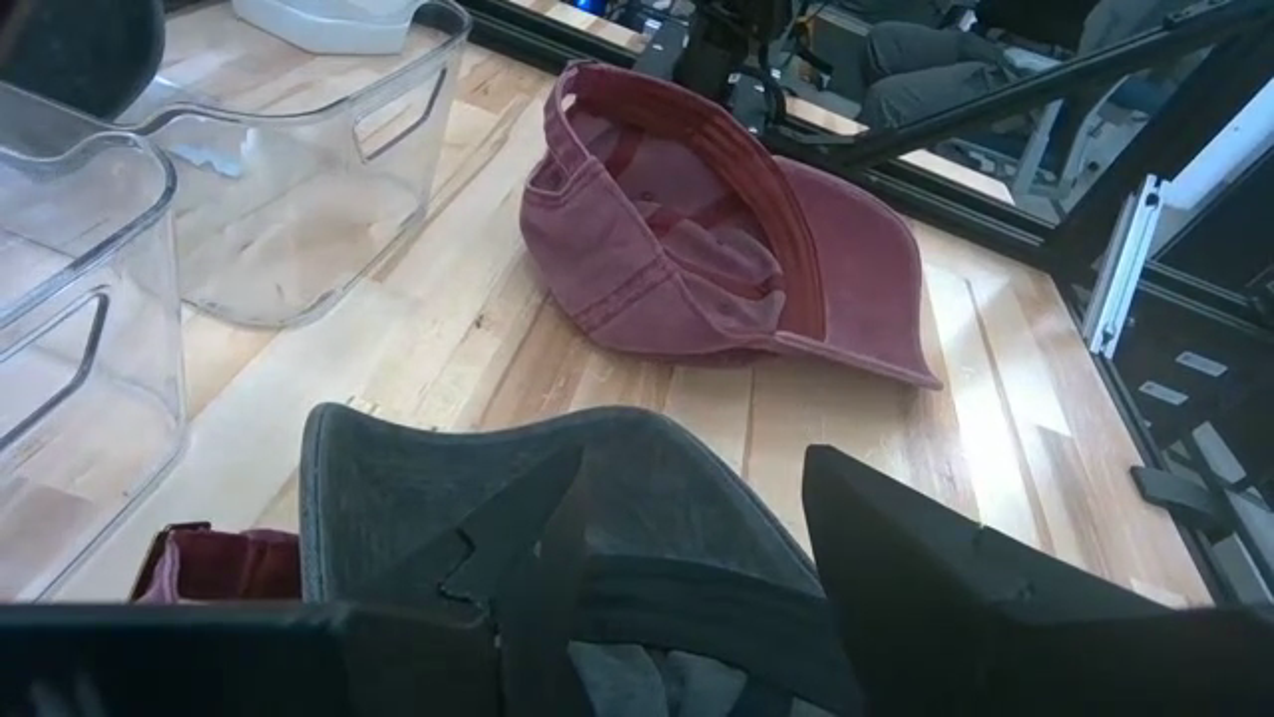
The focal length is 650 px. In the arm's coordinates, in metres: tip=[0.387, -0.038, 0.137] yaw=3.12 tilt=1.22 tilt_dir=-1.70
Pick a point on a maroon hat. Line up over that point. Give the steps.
Maroon hat: pixel (713, 251)
Where the gripper would land: below the image
Error right in the image: about 0.073 m
Error up in the image: about 0.303 m
Image right, in the arm's axes = (cos(yaw), sin(yaw)) = (cos(3.12), sin(3.12)) = (-1.000, 0.022)
Image up, in the arm's axes = (-sin(yaw), cos(yaw)) = (-0.022, -1.000)
Move = error right * image right + error up * image up = 0.073 * (-1.000, 0.022) + 0.303 * (-0.022, -1.000) = (-0.080, -0.301) m
Goal = tip + move = (0.387, -0.038) + (-0.080, -0.301) = (0.307, -0.339) m
Distance to move = sqrt((-0.080)^2 + (-0.301)^2) = 0.311 m
Lined up before the move (within 0.02 m)? 0.311 >= 0.02, so no
